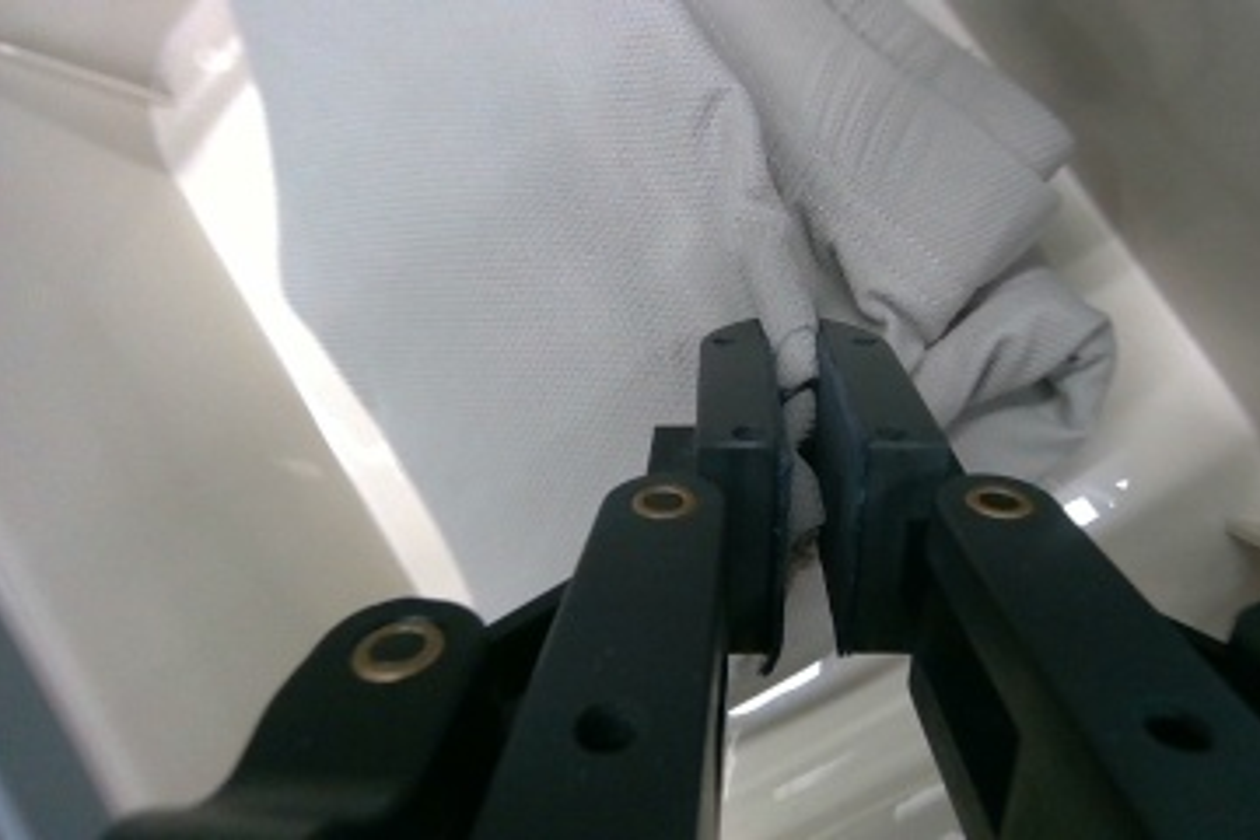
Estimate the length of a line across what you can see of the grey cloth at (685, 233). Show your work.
True size ≈ 13.3 cm
Endpoints: (306, 321), (1069, 144)
Size in the image = √((1069 − 306)² + (321 − 144)²) = 783 px
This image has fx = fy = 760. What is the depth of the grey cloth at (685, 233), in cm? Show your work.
Distance = focal length × true size ÷ size in the image = 760 × 13.3 ÷ 783 = 12.9 cm
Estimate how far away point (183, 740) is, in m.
0.131
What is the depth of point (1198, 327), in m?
0.137
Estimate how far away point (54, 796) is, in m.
0.122
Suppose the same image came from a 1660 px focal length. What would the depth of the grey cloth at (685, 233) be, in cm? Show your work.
Distance = focal length × true size ÷ size in the image = 1660 × 13.3 ÷ 783 = 28.2 cm
